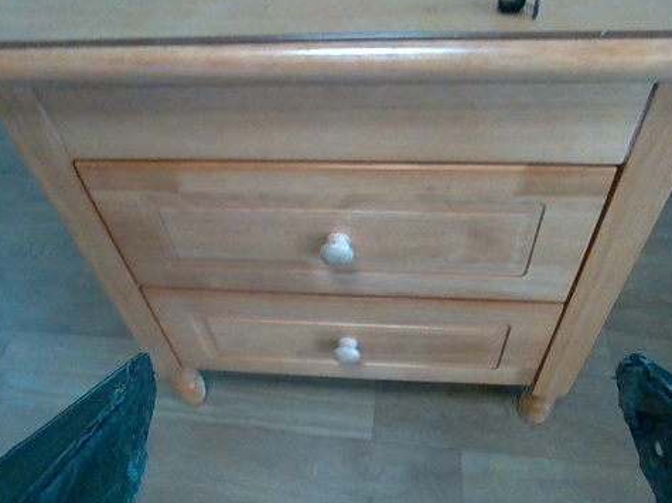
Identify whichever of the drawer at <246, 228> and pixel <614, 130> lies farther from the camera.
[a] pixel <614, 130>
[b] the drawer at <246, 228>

b

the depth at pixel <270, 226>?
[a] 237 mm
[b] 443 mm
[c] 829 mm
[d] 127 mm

b

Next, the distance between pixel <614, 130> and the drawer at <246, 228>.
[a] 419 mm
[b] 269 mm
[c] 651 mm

b

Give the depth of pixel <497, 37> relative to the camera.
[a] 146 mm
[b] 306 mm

b

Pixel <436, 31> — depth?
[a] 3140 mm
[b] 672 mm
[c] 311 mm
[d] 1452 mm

c

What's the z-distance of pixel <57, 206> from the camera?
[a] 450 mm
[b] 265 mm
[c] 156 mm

a

